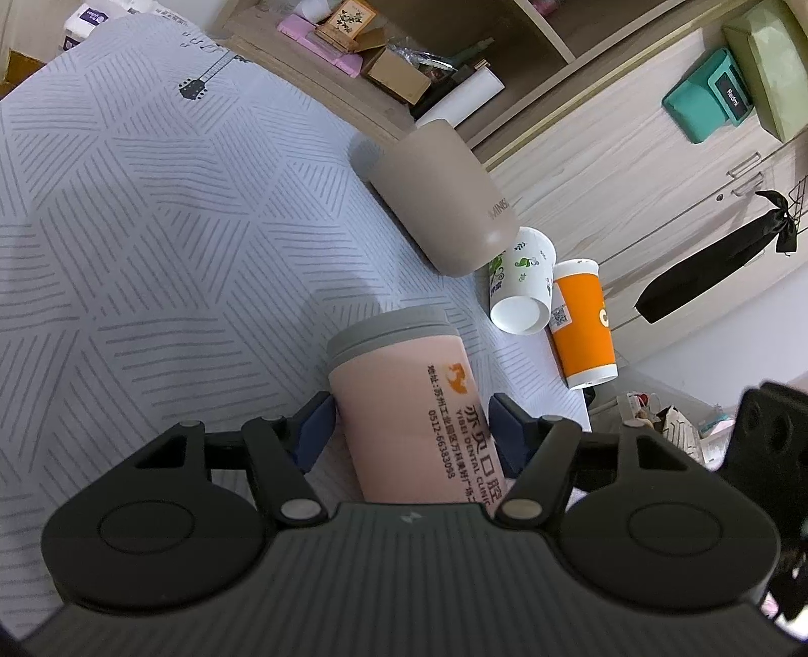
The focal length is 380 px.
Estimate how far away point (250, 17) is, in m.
0.44
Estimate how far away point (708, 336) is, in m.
1.09
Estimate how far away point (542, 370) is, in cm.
36.0
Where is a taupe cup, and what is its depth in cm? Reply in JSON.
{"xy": [439, 190], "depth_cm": 24.7}
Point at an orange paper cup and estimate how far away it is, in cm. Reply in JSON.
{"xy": [579, 322], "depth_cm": 37.9}
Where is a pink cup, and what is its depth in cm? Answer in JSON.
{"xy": [419, 438], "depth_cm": 12.8}
